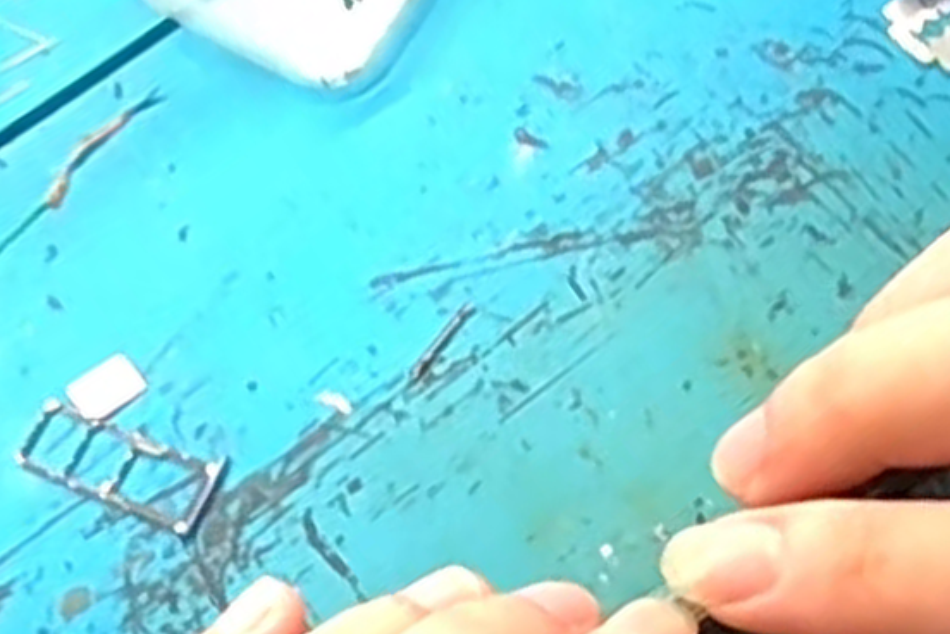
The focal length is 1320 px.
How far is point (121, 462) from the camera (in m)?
0.256
